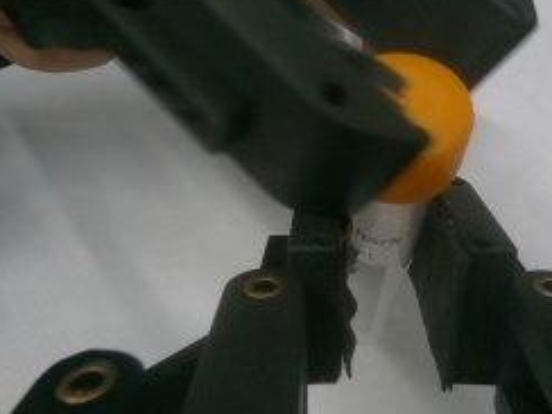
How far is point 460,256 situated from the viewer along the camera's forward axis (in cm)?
7.3

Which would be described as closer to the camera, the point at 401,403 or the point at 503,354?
the point at 503,354

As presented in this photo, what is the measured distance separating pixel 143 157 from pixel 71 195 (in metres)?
0.041

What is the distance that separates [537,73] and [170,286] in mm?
236

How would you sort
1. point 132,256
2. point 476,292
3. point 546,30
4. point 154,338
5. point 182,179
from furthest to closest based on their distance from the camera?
point 546,30
point 182,179
point 132,256
point 154,338
point 476,292

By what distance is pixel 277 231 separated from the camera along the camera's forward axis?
239 mm

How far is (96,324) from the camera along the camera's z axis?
22.8 centimetres

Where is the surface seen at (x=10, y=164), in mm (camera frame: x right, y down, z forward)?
(-146, -24, 290)

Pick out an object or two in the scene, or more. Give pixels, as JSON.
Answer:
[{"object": "orange cap", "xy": [446, 116]}]

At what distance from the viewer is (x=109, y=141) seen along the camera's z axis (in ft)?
0.947

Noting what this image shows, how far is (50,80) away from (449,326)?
0.317 metres

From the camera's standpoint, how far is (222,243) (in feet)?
0.792

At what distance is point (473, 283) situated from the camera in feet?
0.239

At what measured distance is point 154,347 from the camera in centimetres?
21.8

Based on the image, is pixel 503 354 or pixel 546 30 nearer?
pixel 503 354

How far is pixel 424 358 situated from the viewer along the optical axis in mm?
197

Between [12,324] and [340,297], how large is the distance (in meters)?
0.205

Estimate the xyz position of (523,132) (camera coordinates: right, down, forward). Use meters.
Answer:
(0.134, -0.040, 0.251)
